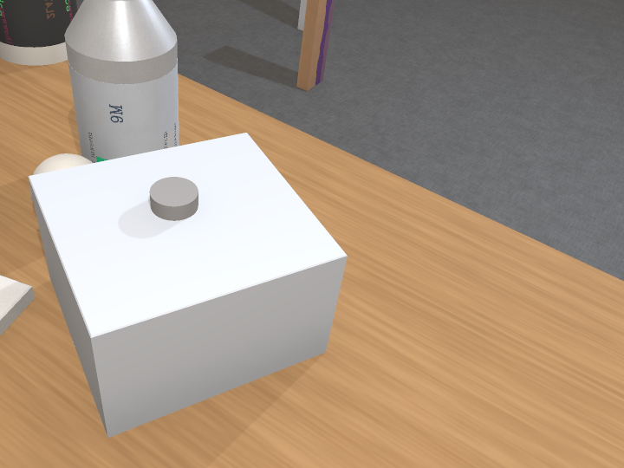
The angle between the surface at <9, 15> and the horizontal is 90 degrees.
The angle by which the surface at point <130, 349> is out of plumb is 0 degrees.
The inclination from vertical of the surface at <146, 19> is 33 degrees.
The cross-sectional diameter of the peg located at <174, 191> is 21 mm.
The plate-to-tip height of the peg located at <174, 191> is 8 mm.
